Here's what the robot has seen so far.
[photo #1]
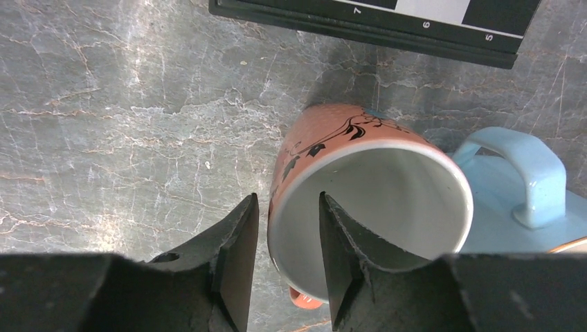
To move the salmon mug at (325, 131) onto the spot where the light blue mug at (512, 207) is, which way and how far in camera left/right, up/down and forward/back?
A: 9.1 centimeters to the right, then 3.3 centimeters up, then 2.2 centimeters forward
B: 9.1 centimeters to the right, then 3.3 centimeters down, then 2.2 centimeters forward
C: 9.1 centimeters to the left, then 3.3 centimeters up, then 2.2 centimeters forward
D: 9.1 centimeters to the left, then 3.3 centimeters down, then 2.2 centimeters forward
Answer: B
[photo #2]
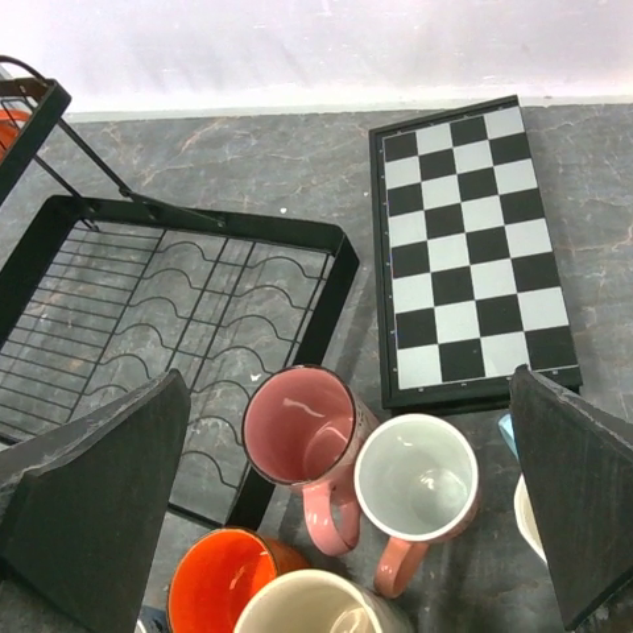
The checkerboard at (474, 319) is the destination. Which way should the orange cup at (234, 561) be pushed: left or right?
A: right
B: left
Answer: A
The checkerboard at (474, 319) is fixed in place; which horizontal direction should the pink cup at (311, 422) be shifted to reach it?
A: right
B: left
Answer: A
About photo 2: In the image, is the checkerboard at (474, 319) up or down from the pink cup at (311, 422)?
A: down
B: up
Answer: B
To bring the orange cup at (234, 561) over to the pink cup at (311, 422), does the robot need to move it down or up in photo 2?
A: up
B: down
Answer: A
